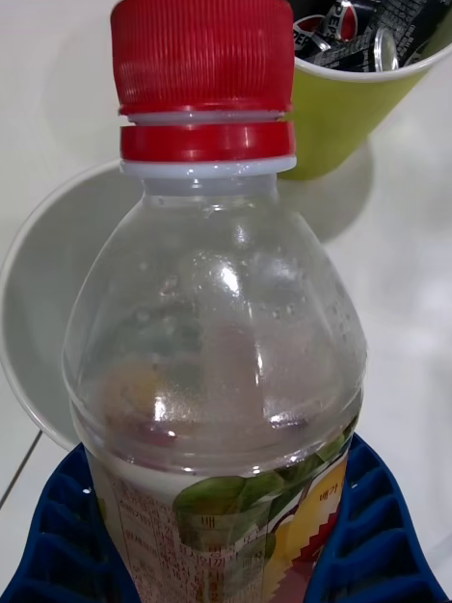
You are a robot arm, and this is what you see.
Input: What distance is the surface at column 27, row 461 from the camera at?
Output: The depth is 16.9 inches.
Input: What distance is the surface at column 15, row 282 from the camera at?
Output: The depth is 9.6 inches.
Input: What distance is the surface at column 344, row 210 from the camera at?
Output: The depth is 19.0 inches.
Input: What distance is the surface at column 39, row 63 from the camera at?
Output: The depth is 19.5 inches.
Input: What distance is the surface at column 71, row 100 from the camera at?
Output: The depth is 19.3 inches.
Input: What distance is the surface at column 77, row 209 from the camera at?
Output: The depth is 10.5 inches.
